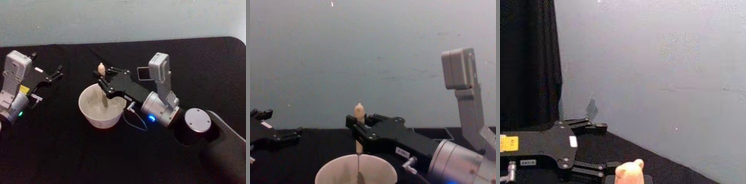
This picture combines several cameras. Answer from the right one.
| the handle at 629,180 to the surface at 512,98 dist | 34.0 in |
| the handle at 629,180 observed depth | 5.1 in |
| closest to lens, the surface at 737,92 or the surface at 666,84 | the surface at 737,92 |
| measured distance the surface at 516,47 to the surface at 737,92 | 29.1 in |
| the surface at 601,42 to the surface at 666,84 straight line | 10.0 in |
